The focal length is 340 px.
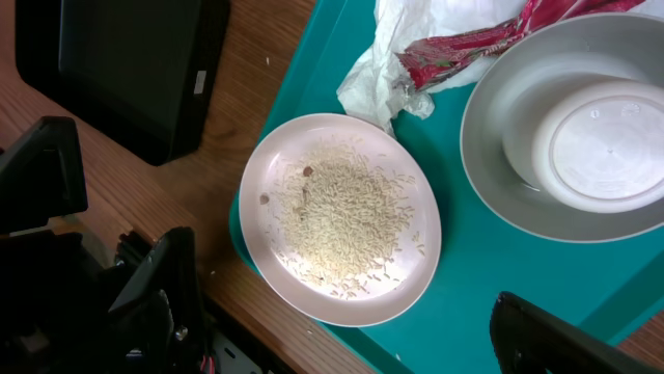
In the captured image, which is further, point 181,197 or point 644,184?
point 181,197

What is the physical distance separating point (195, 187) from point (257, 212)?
3.70 inches

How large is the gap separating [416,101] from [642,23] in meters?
0.120

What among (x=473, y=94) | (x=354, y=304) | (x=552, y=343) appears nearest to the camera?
(x=552, y=343)

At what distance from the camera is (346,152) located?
28.1cm

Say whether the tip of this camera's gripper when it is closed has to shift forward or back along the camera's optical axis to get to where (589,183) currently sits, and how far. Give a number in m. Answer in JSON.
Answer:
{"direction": "forward", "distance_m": 0.053}

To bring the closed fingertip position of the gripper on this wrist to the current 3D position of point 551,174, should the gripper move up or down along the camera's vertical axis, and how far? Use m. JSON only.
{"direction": "up", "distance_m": 0.040}

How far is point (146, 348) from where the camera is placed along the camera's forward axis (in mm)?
84

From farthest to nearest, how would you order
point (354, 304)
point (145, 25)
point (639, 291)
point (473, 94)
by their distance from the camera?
point (145, 25) → point (354, 304) → point (639, 291) → point (473, 94)

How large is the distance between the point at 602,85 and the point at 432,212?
133mm

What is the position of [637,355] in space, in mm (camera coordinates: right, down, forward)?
(211, 117, 229)

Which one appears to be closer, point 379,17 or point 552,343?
point 552,343

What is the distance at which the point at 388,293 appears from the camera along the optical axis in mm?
291

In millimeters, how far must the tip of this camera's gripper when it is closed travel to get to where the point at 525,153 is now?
130

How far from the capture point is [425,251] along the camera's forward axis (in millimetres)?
269

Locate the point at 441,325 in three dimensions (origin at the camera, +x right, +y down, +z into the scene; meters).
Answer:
(0.094, 0.118, 0.281)

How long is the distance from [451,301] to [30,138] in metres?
0.297

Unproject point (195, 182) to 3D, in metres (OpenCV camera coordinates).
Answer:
(-0.149, -0.003, 0.374)

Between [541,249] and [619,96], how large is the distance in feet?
0.441

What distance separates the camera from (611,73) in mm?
194

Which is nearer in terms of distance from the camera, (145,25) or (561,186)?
(561,186)

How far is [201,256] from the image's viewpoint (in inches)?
15.46

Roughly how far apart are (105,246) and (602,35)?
0.574 m

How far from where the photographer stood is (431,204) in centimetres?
24.9

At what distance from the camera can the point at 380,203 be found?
274mm

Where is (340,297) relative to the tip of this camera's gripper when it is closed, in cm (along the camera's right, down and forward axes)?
(1.1, 7.0, 22.0)

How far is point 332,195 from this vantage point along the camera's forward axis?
286mm
